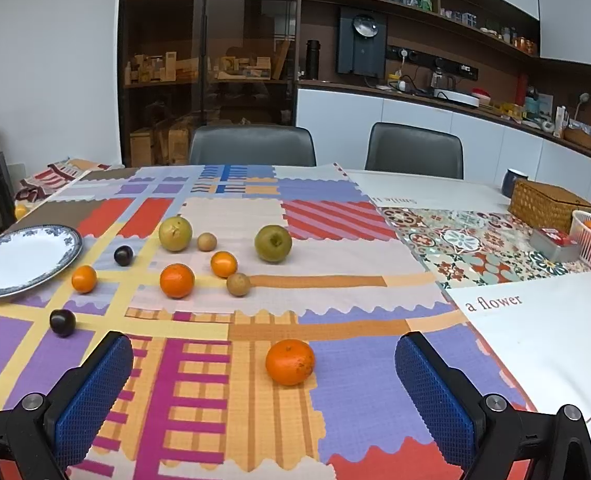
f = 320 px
The depth of pixel (x=114, y=392) is 8.3 cm.
Comparing pixel (x=419, y=62) with pixel (x=212, y=62), the object at greater depth is pixel (x=419, y=62).
Looking at pixel (x=480, y=198) and pixel (x=179, y=257), the one further back is pixel (x=480, y=198).
